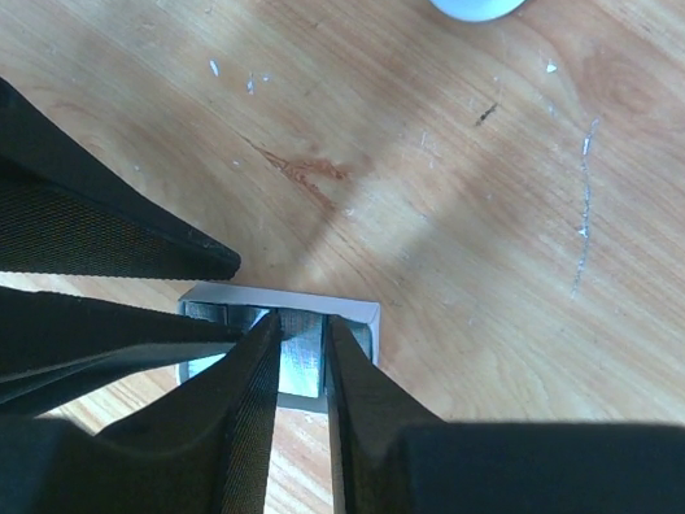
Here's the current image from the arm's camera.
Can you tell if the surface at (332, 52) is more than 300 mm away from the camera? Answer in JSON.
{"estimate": false}
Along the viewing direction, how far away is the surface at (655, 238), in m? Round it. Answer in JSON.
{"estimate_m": 0.13}
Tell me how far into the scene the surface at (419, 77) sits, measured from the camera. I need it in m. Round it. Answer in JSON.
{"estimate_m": 0.13}
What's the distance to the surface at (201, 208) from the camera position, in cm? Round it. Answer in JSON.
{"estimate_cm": 16}
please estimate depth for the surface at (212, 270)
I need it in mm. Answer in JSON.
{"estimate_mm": 149}
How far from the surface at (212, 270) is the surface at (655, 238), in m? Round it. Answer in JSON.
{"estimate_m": 0.11}
